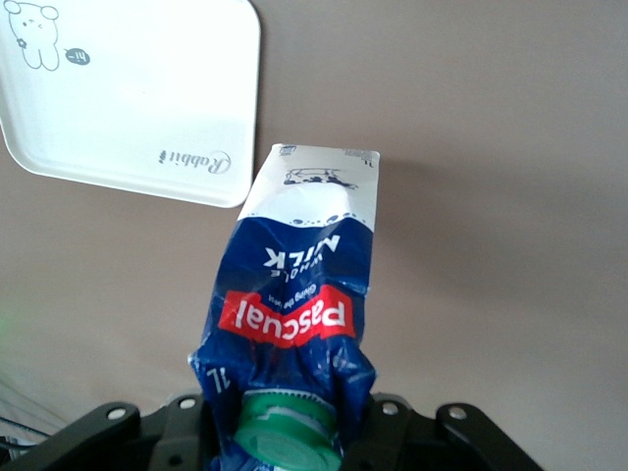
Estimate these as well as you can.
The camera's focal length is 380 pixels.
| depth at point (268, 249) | 0.158 m |
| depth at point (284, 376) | 0.118 m |
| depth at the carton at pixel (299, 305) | 0.135 m |
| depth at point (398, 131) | 0.391 m |
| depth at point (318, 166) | 0.220 m |
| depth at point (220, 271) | 0.145 m |
